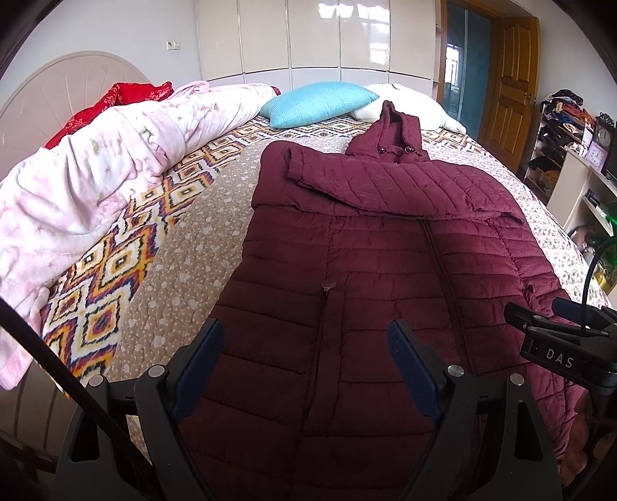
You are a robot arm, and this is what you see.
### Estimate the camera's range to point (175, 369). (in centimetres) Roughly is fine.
8 cm

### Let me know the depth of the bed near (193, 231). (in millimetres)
351 mm

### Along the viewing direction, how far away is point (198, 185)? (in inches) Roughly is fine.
20 in

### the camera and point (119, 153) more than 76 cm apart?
no

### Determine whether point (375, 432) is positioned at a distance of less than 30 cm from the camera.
yes

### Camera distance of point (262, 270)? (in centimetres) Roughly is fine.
27 cm

